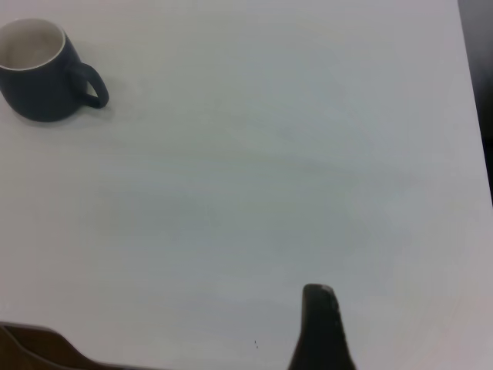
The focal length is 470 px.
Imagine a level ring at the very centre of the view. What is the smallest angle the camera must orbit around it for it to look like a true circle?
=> About 30°
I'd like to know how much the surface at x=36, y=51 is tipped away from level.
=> About 60°
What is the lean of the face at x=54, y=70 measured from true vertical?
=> About 4°
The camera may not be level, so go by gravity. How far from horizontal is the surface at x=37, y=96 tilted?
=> About 90°
